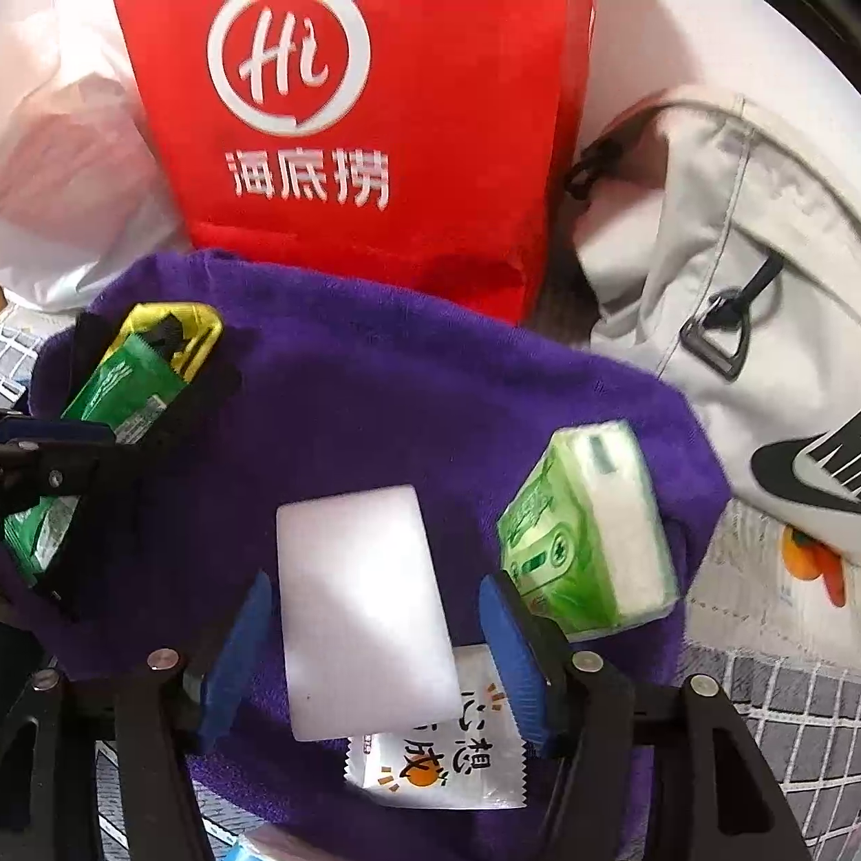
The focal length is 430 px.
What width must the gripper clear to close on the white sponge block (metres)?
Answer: ~0.048 metres.
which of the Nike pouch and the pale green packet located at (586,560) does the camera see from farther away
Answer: The Nike pouch.
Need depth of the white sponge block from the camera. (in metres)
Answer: ~0.114 metres.
